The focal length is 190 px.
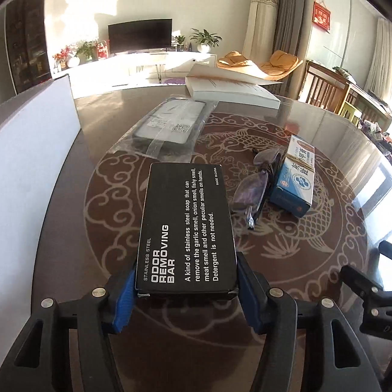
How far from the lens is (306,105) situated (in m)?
0.485

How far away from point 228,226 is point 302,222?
0.350 feet

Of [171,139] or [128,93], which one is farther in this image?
[128,93]

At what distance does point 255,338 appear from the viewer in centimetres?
9.9

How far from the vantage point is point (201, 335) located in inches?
3.96

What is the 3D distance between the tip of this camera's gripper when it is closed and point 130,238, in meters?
0.051

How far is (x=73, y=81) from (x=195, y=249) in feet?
9.711

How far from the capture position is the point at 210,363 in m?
0.087

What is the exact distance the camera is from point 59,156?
18.7cm

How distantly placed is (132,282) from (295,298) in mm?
127

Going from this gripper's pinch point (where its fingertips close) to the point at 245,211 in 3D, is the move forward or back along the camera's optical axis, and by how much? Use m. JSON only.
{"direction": "forward", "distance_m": 0.028}

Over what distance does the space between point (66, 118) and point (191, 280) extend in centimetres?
26.5

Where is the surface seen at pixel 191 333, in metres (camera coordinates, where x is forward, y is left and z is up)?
(0.101, 0.001, -0.093)

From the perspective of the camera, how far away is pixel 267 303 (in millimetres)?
67

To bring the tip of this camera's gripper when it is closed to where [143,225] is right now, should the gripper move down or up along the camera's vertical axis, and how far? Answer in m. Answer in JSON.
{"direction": "up", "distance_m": 0.026}

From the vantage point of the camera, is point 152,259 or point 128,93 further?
point 128,93

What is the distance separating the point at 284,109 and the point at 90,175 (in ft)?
1.473

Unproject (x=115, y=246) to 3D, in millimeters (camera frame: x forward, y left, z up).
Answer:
(139, 66, -41)

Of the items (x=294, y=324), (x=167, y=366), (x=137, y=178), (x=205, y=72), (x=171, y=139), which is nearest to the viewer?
(x=294, y=324)

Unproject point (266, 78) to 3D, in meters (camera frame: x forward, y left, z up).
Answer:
(1.598, -0.764, 1.269)

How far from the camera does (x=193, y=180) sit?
0.142 metres

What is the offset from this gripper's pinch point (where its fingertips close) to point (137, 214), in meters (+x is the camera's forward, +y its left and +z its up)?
(0.034, 0.045, 0.028)

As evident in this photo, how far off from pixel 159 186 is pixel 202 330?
10.8cm

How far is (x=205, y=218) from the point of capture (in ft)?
0.393

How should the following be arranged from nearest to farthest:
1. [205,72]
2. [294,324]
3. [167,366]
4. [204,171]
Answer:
[294,324]
[167,366]
[204,171]
[205,72]

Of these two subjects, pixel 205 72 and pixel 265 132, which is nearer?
pixel 265 132

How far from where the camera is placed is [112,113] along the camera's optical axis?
0.304 m
